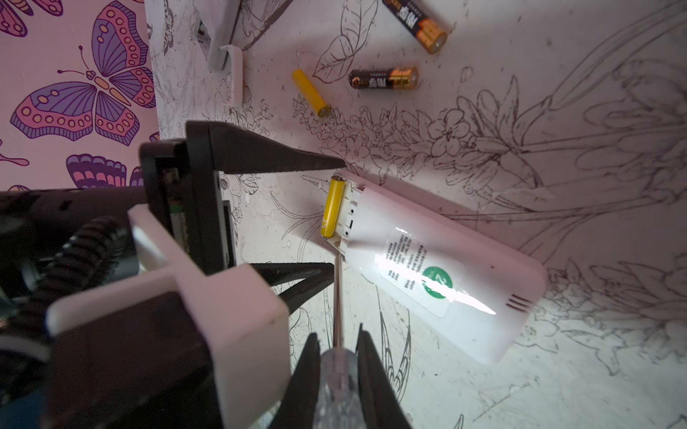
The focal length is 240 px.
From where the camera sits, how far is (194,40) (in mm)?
334

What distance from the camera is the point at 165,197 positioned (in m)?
0.111

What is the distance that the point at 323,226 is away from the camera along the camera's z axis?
0.178m

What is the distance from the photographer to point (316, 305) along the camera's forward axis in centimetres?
22.7

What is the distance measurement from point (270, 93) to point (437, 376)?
24.9 cm

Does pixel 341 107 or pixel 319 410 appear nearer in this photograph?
pixel 319 410

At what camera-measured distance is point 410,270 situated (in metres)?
0.133

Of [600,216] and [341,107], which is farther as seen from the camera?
[341,107]

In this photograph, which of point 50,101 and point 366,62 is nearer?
point 366,62

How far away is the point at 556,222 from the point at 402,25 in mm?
116

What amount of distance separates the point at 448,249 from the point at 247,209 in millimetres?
240

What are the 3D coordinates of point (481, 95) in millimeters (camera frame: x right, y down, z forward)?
(68, -50, 115)

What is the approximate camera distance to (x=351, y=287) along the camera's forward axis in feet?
0.630

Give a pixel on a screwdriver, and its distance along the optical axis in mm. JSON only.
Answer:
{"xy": [336, 386], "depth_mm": 67}

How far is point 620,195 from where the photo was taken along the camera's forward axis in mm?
89

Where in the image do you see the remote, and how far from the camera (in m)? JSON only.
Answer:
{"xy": [446, 274], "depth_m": 0.119}

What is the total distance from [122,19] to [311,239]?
0.640 metres

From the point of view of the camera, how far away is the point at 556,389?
4.35 inches

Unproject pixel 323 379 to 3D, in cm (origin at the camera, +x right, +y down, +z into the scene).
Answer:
(-0.4, 4.6, 7.0)
